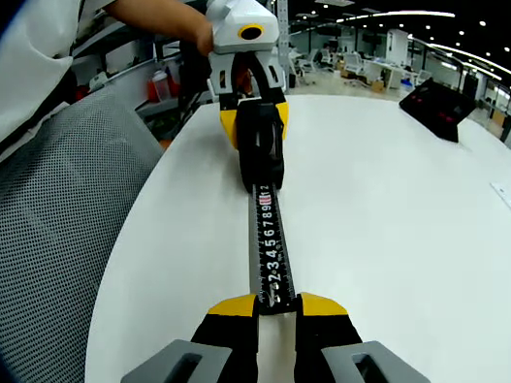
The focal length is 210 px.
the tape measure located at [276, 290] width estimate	2.3 cm
